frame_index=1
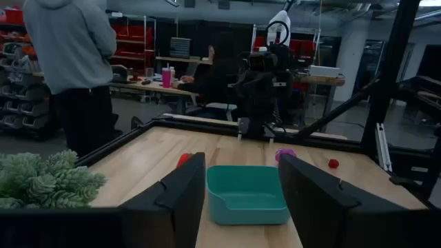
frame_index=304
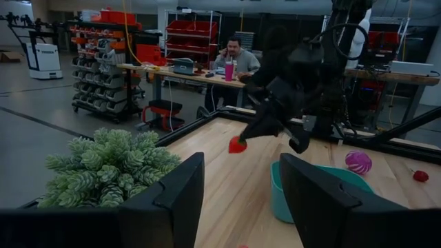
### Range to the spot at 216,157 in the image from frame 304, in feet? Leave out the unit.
1.8

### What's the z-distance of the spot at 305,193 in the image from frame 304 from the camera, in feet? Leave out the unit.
0.3

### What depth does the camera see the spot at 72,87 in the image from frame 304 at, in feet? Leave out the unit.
14.6

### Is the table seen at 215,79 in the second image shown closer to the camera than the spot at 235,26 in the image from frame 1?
Yep

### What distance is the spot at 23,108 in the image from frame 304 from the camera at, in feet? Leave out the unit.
10.3

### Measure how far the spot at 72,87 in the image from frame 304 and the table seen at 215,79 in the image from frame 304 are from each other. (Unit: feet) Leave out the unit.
11.8

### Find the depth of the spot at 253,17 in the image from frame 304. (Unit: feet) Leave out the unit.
14.7

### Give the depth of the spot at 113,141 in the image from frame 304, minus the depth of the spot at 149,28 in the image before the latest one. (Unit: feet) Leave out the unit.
-13.5

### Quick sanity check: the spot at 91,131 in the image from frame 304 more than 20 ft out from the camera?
Nope

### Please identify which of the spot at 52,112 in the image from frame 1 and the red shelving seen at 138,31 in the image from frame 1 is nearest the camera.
spot at 52,112 in the image from frame 1

